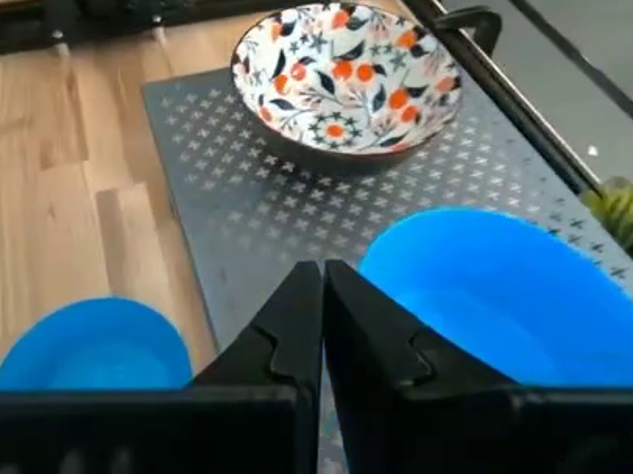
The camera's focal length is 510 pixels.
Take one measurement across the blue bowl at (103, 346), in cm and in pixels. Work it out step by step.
Actual span ≈ 10.6 cm
Edges: (14, 345), (182, 343)
Apparent span = √((182 - 14)² + (345 - 343)²) = 168 px
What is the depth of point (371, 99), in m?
0.313
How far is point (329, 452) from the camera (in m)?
0.206
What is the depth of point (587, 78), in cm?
204.3
